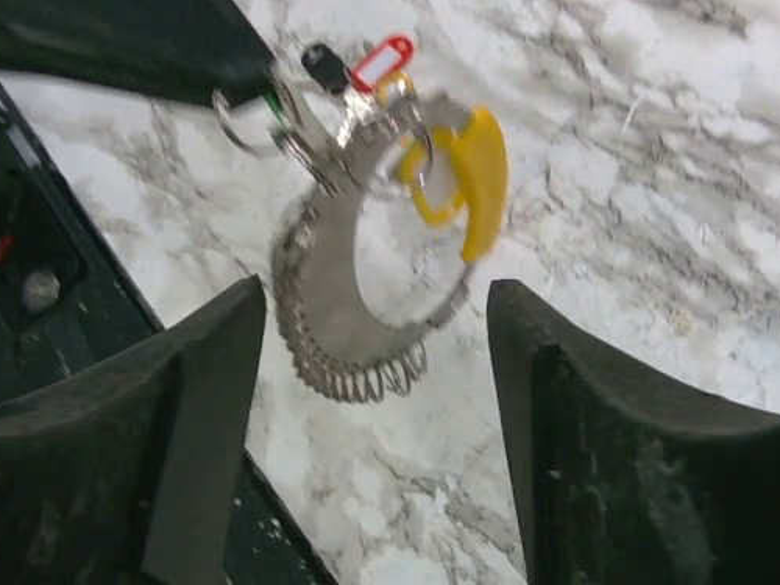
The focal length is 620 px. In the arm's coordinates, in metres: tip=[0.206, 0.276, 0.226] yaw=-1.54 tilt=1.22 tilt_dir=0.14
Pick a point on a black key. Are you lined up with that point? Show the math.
Black key: pixel (323, 67)
Going straight down, the gripper lands at: (493, 360)
Offset right in the picture ≈ -0.102 m
Offset up in the picture ≈ 0.195 m
Picture right, in the arm's axes = (cos(yaw), sin(yaw)) = (cos(-1.54), sin(-1.54)) = (0.031, -1.000)
Picture up, in the arm's axes = (-sin(yaw), cos(yaw)) = (1.000, 0.031)
Move = offset right × picture right + offset up × picture up = -0.102 × (0.031, -1.000) + 0.195 × (1.000, 0.031) = (0.192, 0.108) m
New position = tip + move = (0.206, 0.276) + (0.192, 0.108) = (0.398, 0.384) m
Length of the move = √(0.192² + 0.108²) = 0.220 m
Lined up (within 0.02 m)? 0.220 ≥ 0.02, so no
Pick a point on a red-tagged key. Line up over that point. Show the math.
Red-tagged key: pixel (386, 61)
Going straight down, the gripper lands at: (493, 360)
Offset right in the picture ≈ -0.058 m
Offset up in the picture ≈ 0.191 m
Picture right, in the arm's axes = (cos(yaw), sin(yaw)) = (cos(-1.54), sin(-1.54)) = (0.031, -1.000)
Picture up, in the arm's axes = (-sin(yaw), cos(yaw)) = (1.000, 0.031)
Move = offset right × picture right + offset up × picture up = -0.058 × (0.031, -1.000) + 0.191 × (1.000, 0.031) = (0.189, 0.064) m
New position = tip + move = (0.206, 0.276) + (0.189, 0.064) = (0.395, 0.340) m
Length of the move = √(0.189² + 0.064²) = 0.200 m
Lined up to begin with (within 0.02 m)? 0.200 ≥ 0.02, so no
